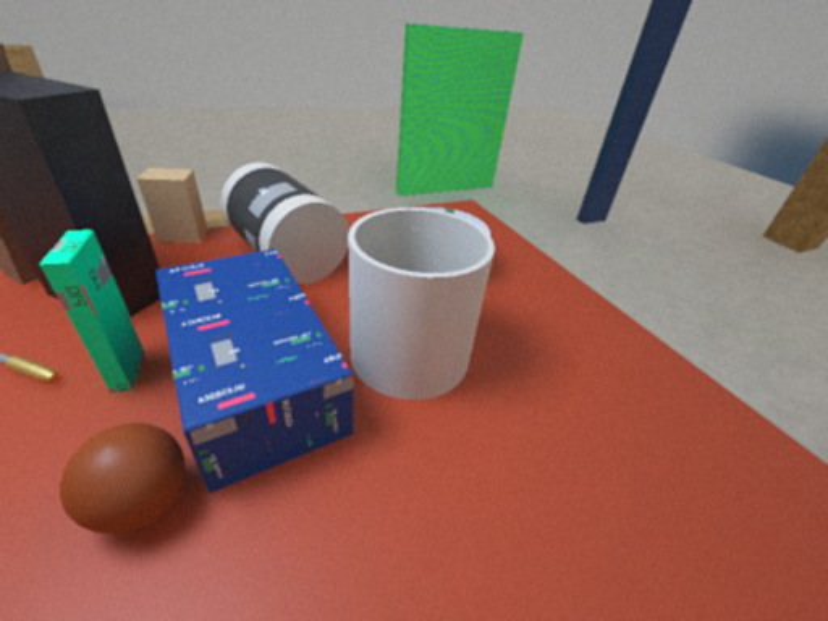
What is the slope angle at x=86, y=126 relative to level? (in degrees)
Around 90 deg
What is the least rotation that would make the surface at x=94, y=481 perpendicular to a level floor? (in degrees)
Around 54 deg
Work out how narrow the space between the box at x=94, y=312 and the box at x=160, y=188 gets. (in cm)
Around 14.5cm
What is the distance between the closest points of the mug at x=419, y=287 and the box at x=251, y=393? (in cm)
Around 2.0cm
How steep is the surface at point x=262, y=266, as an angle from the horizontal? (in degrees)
Around 0 deg
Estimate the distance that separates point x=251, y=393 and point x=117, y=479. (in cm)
Around 5.5cm
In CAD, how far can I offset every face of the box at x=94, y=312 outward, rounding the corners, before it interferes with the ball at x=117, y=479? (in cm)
Around 5.2cm
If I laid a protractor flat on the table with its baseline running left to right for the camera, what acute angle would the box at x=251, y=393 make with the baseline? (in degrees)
Around 60 deg
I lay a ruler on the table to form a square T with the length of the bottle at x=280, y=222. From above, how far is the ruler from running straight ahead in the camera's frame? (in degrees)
Around 51 deg
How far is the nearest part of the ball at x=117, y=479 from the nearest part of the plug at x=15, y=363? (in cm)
Around 8.2cm
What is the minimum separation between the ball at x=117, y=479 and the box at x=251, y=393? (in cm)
Around 0.5cm
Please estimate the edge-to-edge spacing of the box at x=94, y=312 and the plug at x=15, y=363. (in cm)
Around 2.8cm
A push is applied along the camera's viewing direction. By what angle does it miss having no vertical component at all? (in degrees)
Around 37 deg
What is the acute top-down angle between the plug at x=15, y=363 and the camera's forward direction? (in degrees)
Around 75 deg
